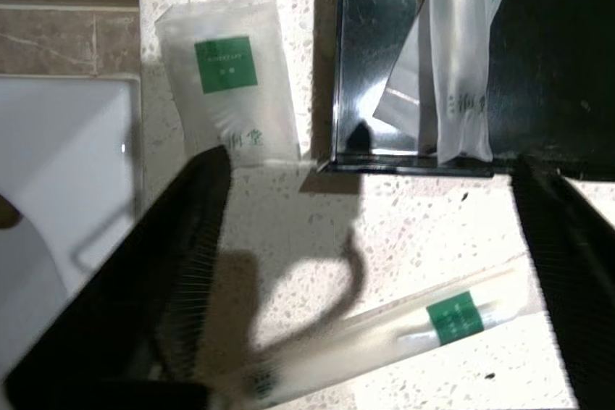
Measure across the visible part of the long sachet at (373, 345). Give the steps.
True size ≈ 3.2 cm
Edge pixels: (363, 314), (381, 366)
Apparent size = √((381 − 363)² + (366 − 314)²) = 55 px
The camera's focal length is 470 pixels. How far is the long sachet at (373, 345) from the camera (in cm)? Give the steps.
Depth = focal length × true size ÷ apparent size = 470 × 3.2 ÷ 55 = 27.3 cm
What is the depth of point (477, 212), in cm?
28.9
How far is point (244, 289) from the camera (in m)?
0.285
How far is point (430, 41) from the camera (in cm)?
26.0
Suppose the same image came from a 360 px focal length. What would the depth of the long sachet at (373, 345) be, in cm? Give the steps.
Depth = focal length × true size ÷ apparent size = 360 × 3.2 ÷ 55 = 20.9 cm
